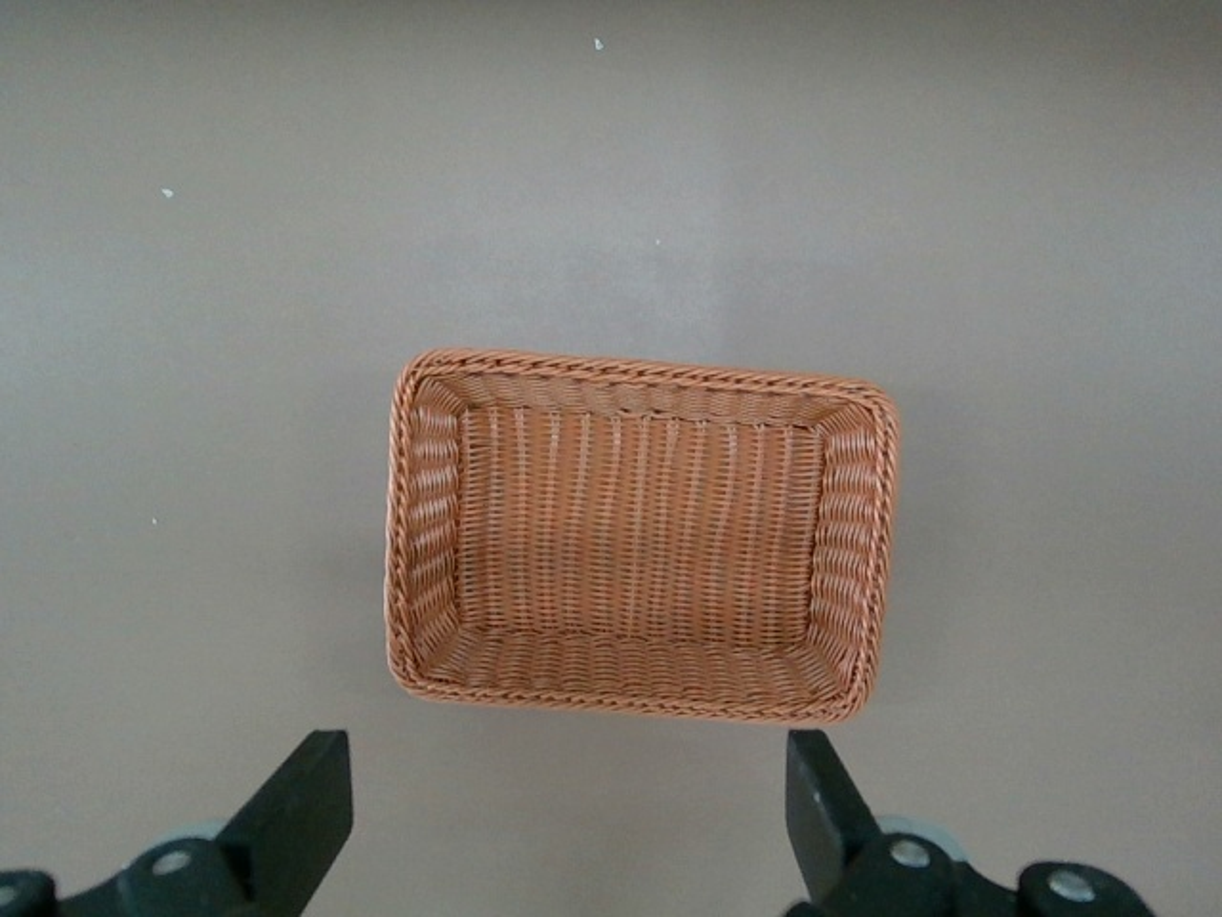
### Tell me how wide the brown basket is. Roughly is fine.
approx. 24 cm

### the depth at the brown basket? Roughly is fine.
approx. 56 cm

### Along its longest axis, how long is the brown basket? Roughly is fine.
approx. 34 cm

